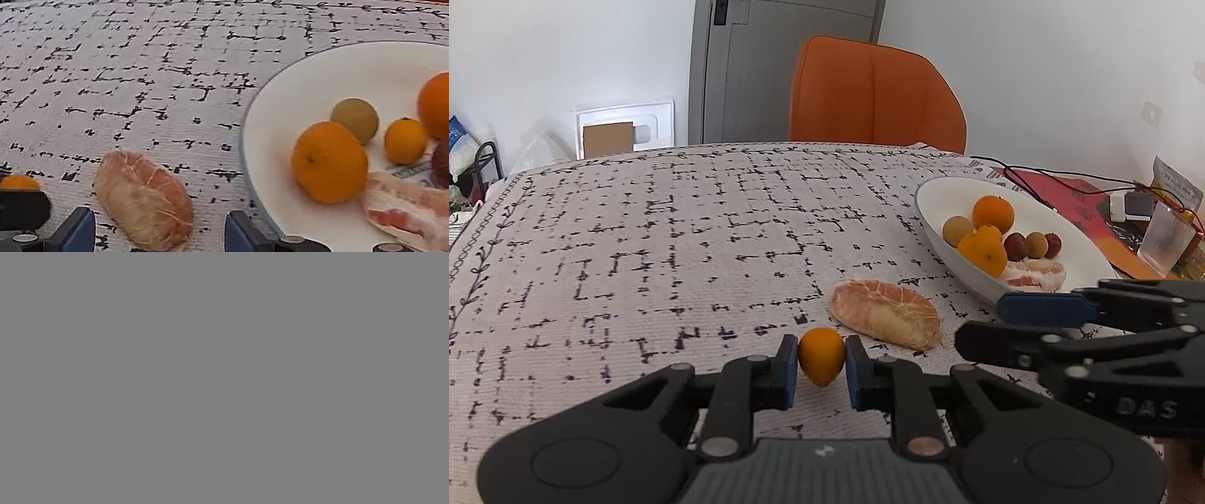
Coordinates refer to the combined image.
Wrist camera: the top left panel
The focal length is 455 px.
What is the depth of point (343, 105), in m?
0.23
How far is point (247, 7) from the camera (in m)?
0.43
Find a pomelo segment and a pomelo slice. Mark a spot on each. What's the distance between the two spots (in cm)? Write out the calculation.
Pomelo segment: at (145, 203), depth ≈ 21.0 cm
Pomelo slice: at (443, 215), depth ≈ 16.1 cm
Offset across the image ≈ 12.7 cm
Depth offset = 21.0 − 16.1 = 4.9 cm
Straight-line distance = √(offset across the image² + depth offset²) = √(12.7² + 4.9²) = 13.6 cm
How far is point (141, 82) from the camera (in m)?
0.33
